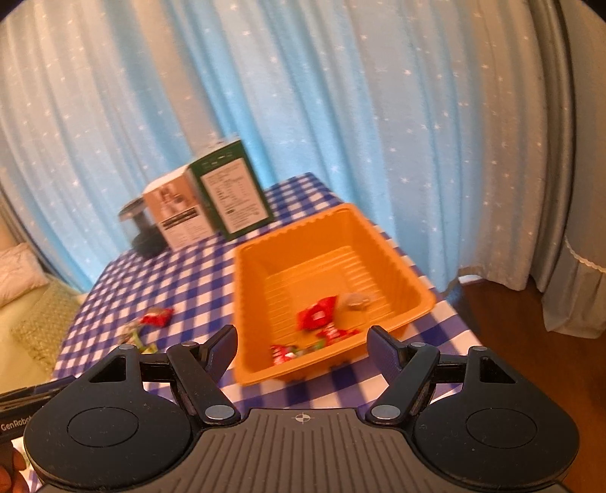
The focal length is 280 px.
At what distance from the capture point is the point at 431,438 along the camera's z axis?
1.80 inches

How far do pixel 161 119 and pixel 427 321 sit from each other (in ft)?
3.314

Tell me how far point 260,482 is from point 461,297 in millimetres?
1375

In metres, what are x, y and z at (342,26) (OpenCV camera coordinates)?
(0.116, -0.667, 0.591)

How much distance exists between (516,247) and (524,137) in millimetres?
480

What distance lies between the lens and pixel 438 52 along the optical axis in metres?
0.613

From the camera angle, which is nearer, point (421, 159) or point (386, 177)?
point (421, 159)

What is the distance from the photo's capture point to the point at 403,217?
967 millimetres

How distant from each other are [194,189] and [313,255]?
1.232ft

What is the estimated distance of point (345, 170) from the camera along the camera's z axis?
913 mm

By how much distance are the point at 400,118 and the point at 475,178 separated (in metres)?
0.400

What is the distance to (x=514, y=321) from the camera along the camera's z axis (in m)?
0.975

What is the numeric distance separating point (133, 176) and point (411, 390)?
1116 millimetres

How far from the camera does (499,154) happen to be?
80.7 cm

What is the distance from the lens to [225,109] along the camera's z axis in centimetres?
79.9

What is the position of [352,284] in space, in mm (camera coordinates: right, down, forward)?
(74, 32, 408)

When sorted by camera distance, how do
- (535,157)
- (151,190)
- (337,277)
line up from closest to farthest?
(337,277) < (151,190) < (535,157)

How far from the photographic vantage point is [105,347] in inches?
18.85

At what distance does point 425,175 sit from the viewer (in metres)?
0.844

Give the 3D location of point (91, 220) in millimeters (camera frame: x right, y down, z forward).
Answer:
(-946, -193, 1010)

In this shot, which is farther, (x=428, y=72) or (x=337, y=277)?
(x=428, y=72)

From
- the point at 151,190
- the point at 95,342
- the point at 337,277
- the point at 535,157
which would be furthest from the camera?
the point at 535,157

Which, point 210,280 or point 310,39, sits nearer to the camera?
point 210,280
